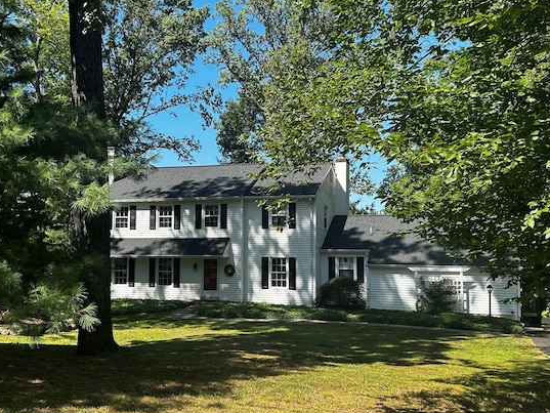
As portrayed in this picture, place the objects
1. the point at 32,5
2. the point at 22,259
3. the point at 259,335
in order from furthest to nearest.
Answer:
1. the point at 32,5
2. the point at 259,335
3. the point at 22,259

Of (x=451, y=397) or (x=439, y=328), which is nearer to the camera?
(x=451, y=397)

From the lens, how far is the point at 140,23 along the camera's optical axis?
3028cm

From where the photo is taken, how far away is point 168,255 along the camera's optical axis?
1011 inches

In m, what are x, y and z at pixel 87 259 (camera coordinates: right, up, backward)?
(-2.15, -0.61, -5.79)

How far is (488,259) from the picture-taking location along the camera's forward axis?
25.9ft

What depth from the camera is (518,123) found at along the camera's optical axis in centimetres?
542

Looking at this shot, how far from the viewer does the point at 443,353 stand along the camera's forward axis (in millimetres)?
13099

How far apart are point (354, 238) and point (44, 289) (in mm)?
22336

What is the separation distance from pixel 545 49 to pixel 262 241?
69.5ft

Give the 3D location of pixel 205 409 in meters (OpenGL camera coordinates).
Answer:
(-0.87, -2.52, -6.28)

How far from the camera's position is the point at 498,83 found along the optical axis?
23.8ft

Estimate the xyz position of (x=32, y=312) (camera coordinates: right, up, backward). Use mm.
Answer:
(-2273, -988, -4714)

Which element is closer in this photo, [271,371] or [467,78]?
[467,78]

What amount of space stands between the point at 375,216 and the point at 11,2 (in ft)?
72.8

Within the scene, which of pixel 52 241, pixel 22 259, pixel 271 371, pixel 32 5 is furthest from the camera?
pixel 32 5

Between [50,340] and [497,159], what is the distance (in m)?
11.9

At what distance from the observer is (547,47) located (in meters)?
5.40

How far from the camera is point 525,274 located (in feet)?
23.0

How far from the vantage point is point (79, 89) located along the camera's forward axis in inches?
382

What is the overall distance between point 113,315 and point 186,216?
8.15 meters

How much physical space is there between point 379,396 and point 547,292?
2.85 m

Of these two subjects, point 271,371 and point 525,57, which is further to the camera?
point 271,371
